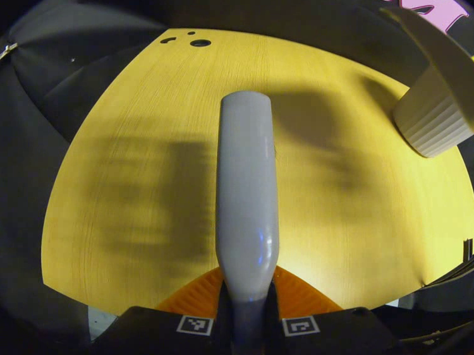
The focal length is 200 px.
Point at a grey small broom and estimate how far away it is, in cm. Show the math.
Location: (247, 184)
Edge pixels: (216, 245), (279, 245)
Span in pixels = 279 - 216 = 63 px
True span ≈ 3.4 cm
Depth = focal length · true span / span in pixels = 200 · 3.4 / 63 = 10.8 cm
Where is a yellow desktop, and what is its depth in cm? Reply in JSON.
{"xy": [143, 134], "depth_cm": 26.5}
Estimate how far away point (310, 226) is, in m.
0.247
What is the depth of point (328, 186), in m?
0.279
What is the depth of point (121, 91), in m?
0.295
